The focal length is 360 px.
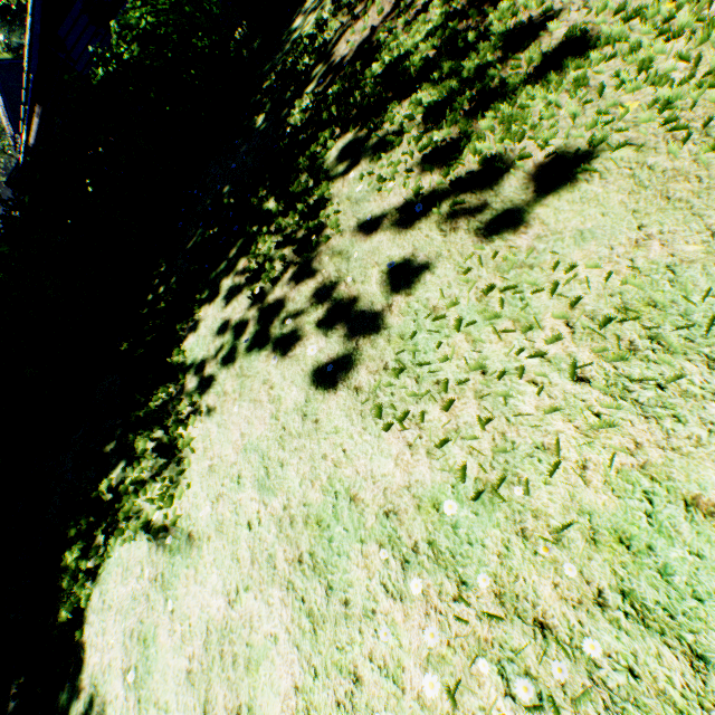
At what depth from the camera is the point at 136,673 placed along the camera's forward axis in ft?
10.2

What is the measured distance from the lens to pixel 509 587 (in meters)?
1.76

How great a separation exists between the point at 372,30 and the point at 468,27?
2.23 metres

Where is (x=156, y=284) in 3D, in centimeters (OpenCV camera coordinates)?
(-391, -143, 696)

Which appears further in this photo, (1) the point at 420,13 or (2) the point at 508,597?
(1) the point at 420,13

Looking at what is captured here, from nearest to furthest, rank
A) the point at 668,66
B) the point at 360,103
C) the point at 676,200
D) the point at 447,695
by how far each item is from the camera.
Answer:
the point at 447,695, the point at 676,200, the point at 668,66, the point at 360,103

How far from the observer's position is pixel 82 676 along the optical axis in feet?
11.8

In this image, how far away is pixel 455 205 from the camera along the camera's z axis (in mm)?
2992

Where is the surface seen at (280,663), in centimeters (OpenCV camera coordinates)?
(-49, 196, 229)

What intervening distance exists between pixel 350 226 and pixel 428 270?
1220mm

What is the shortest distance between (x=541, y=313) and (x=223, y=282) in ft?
13.8

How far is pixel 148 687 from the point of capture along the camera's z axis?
2951 mm

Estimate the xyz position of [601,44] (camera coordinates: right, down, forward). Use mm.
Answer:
(1848, -2373, 2707)

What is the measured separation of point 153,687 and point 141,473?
214 centimetres

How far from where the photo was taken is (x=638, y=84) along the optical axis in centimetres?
241

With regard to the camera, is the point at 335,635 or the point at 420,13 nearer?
the point at 335,635

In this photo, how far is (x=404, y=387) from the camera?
2.58 metres

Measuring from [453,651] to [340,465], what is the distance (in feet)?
4.10

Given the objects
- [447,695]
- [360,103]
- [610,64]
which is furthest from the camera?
[360,103]

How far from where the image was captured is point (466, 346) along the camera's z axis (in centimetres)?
246

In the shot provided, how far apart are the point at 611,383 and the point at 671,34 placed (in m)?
2.46

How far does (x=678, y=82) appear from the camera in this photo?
2.30 meters

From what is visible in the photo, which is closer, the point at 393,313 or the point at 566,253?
the point at 566,253
